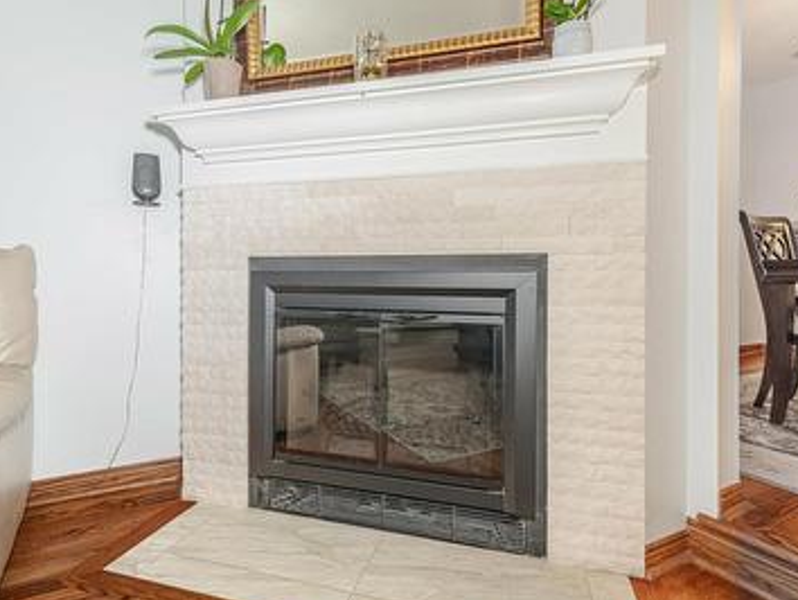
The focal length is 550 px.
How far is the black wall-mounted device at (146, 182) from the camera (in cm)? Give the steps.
Endpoints: (147, 152), (145, 206)
True size ≈ 19.3 cm
Apparent size = √((147 - 145)² + (206 - 152)²) = 54 px
Distance = focal length · true size / apparent size = 550 · 19.3 / 54 = 196.6 cm
